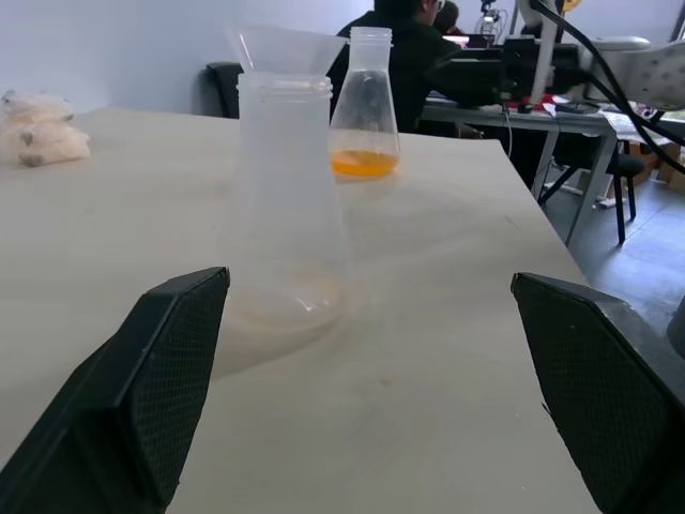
So how far is the point at column 629, row 365 from the point at column 552, row 360?
A) 2.1 centimeters
B) 3.5 centimeters
A
Is it the case that the point at column 131, row 361 lies farther from the camera than the point at column 385, row 364?
A) Yes
B) No
B
What distance is the point at column 371, row 182 from the camera at?
A) 49.5 centimeters
B) 74.4 centimeters
A
Estimate the camera's range to the point at column 552, row 360.
A) 14.9 centimeters
B) 8.3 centimeters
B
Tell me whether the point at column 629, row 365 is closer to the camera than the point at column 275, row 38.
A) Yes
B) No
A
Please tell me the depth of the point at column 595, row 302 as seen from the camera.
A) 4.7 centimeters
B) 3.1 centimeters
C) 7.3 centimeters
C
